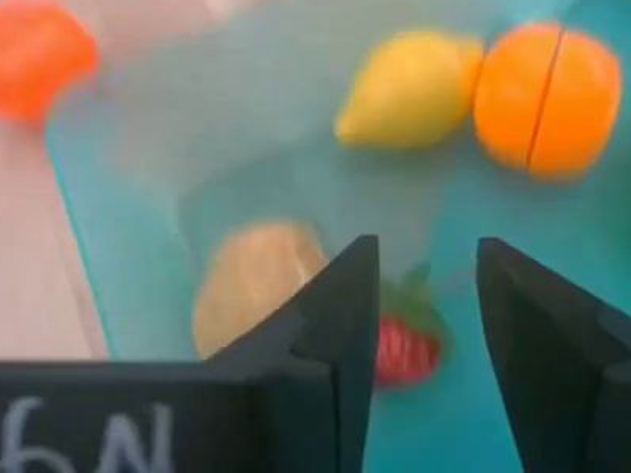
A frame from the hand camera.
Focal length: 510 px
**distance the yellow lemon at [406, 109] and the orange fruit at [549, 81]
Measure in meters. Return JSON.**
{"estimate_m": 0.051}

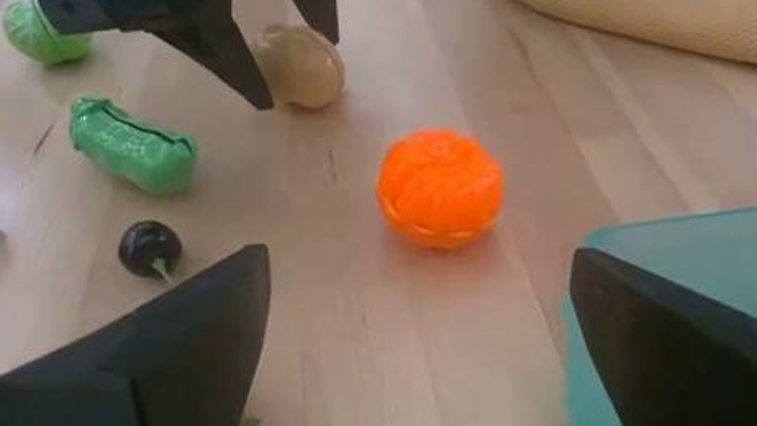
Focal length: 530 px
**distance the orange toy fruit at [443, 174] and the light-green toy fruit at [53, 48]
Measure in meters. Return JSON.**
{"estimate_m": 0.279}

